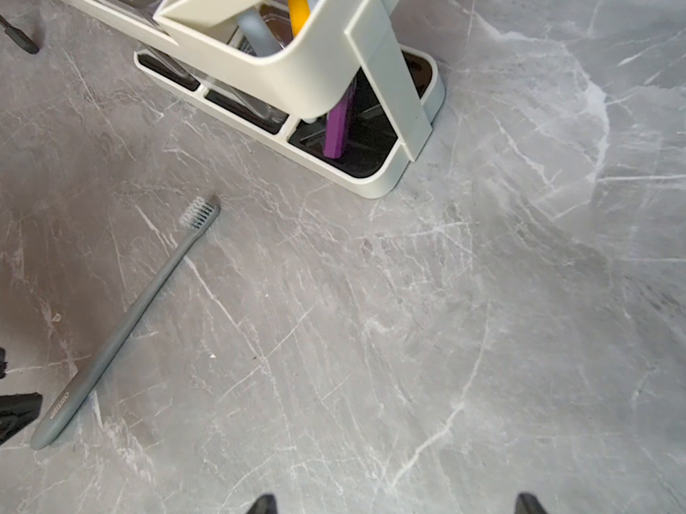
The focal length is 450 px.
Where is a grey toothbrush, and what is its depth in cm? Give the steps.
Position in the image: (199, 216)
Edges: (33, 448), (209, 201)
Size in the image = sqrt((209 - 33)^2 + (448 - 201)^2) = 303 px
Actual size ≈ 18.7 cm
Depth = focal length * actual size / size in the image = 450 * 18.7 / 303 = 27.8 cm
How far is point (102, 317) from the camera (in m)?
0.300
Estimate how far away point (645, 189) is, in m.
0.217
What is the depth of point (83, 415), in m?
0.285
